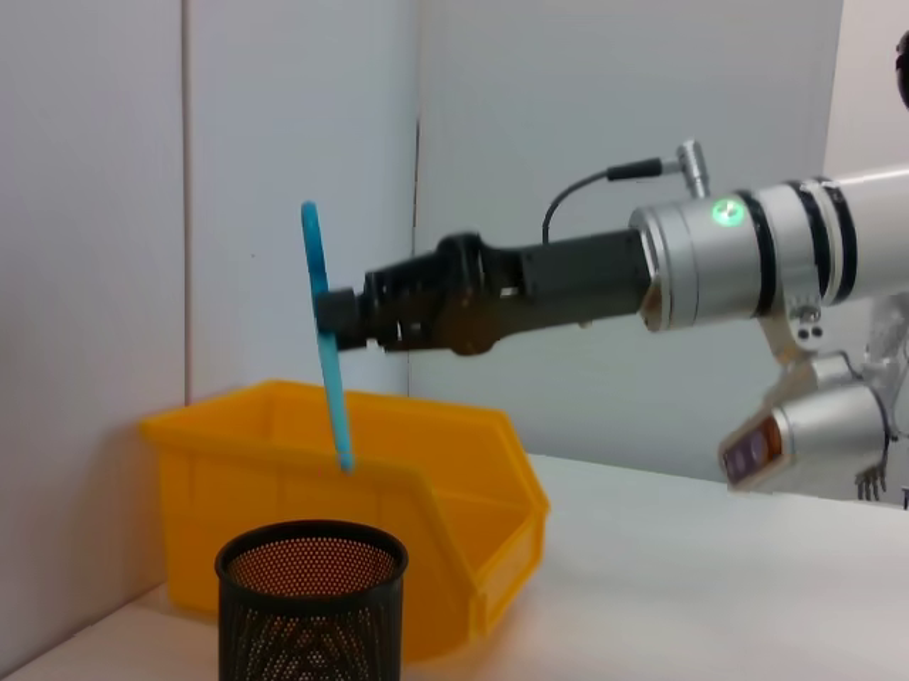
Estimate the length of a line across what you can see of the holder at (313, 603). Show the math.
True size ~ 7.5 cm
Opposite edges: (219, 600), (402, 600)
Size in the image = 402 - 219 = 183 px
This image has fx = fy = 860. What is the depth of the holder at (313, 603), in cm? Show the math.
Depth = focal length * true size / size in the image = 860 * 7.5 / 183 = 35.2 cm
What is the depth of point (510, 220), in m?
0.89
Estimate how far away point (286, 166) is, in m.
0.65
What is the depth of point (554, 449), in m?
0.92
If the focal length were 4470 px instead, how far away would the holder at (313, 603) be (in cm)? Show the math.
Depth = focal length * true size / size in the image = 4470 * 7.5 / 183 = 183.2 cm
